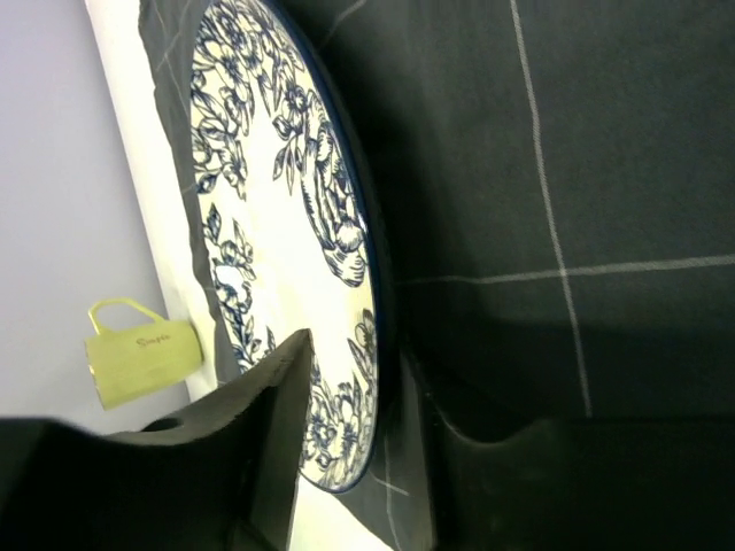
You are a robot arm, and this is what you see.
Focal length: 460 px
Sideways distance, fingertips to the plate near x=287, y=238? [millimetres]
Looks like 35 millimetres left.
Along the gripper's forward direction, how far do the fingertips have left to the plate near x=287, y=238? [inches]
3.1 inches along the approach axis.
